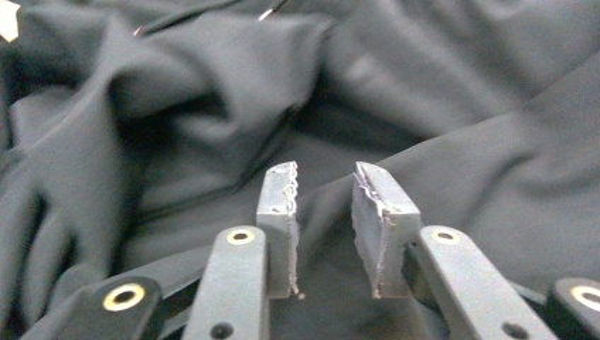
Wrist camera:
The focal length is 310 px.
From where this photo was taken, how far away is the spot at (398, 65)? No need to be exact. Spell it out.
seven inches
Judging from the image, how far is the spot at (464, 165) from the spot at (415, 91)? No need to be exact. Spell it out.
two inches
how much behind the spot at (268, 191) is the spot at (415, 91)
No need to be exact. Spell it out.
four inches
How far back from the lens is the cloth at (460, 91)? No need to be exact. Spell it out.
seven inches
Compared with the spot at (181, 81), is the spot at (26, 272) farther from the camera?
no
